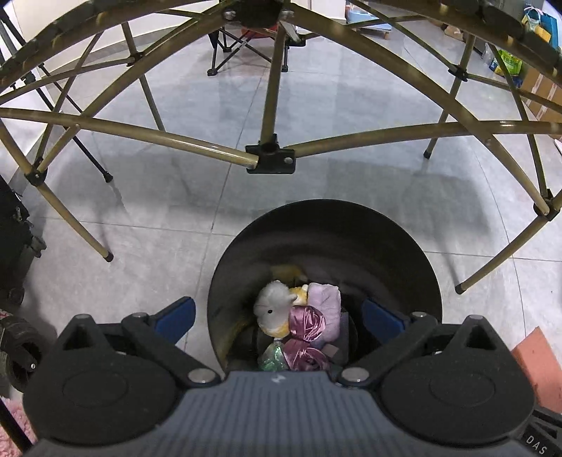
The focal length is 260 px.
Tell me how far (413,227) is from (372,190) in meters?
0.141

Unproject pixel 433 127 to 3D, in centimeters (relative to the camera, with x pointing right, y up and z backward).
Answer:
(14.0, 9.8, -19.5)

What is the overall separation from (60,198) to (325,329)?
2.999ft

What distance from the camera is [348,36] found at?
12.9 centimetres

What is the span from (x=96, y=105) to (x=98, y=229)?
20.35 inches

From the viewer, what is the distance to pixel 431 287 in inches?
8.91

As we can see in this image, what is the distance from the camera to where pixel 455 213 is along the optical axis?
23.37 inches

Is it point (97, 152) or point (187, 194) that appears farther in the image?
point (97, 152)

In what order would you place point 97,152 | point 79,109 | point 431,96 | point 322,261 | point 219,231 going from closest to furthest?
point 431,96 → point 322,261 → point 219,231 → point 97,152 → point 79,109

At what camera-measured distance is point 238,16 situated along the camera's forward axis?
12.6cm

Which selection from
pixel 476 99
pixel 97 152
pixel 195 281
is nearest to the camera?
pixel 195 281

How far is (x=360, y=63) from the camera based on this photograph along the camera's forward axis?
3.404 feet

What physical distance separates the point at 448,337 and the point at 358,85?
3.545ft

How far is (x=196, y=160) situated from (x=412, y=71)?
65.5 centimetres

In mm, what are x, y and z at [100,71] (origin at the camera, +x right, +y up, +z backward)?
(-1250, 1139, -1241)

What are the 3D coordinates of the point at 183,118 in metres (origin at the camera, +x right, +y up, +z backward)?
(-0.340, 0.408, -0.812)

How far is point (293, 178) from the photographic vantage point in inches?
25.69

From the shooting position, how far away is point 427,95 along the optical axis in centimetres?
15.4

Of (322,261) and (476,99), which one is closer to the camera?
(322,261)

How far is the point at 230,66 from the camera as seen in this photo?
1016mm

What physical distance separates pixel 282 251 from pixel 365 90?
87.7 cm

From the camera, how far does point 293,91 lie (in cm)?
87.4

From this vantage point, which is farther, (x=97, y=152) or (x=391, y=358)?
(x=97, y=152)
